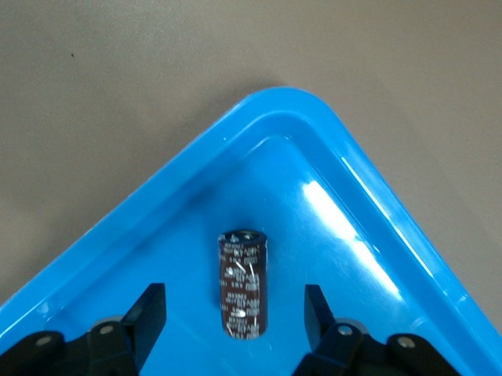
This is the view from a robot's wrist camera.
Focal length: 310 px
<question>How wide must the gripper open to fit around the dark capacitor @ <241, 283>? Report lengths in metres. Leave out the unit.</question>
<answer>0.03</answer>
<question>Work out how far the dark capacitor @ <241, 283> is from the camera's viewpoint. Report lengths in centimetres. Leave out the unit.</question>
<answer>18</answer>
